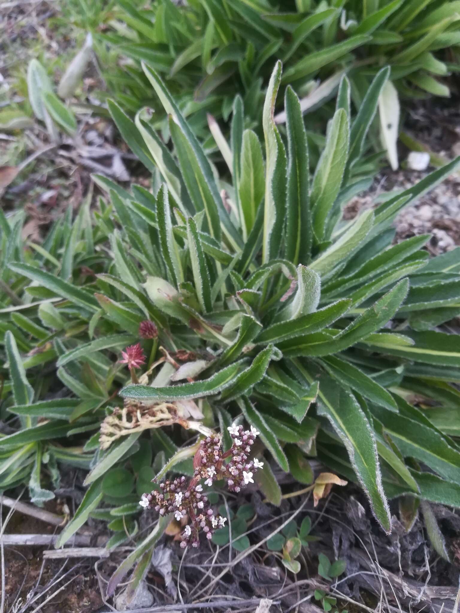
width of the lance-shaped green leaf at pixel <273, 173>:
0.4 in
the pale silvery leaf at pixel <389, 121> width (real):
0.6 in
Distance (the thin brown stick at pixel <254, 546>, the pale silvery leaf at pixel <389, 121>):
13.5 in
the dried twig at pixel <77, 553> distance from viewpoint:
13.0 in
